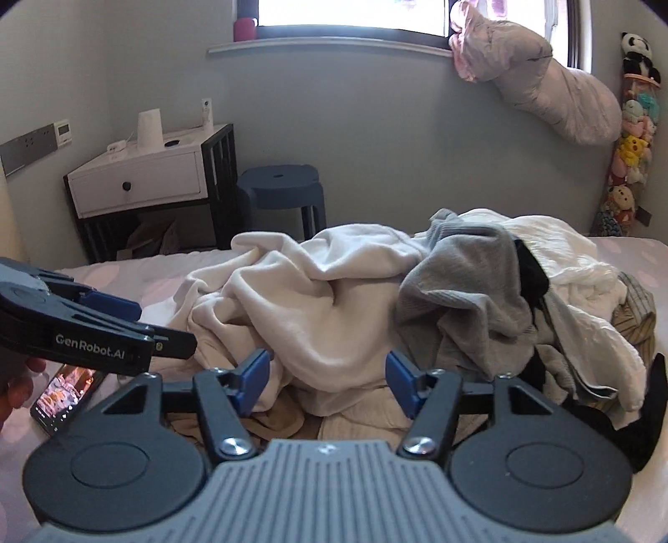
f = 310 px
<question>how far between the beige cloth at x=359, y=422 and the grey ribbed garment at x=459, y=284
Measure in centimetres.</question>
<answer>13.7 centimetres</answer>
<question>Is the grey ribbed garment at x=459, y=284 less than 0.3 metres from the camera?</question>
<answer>Yep</answer>
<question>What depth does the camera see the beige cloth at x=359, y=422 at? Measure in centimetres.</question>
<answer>23.8 centimetres</answer>
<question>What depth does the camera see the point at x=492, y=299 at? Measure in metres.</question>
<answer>0.211 metres</answer>
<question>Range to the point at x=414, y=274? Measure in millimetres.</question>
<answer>236 millimetres</answer>
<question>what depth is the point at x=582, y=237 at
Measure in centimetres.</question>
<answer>35.7 centimetres</answer>
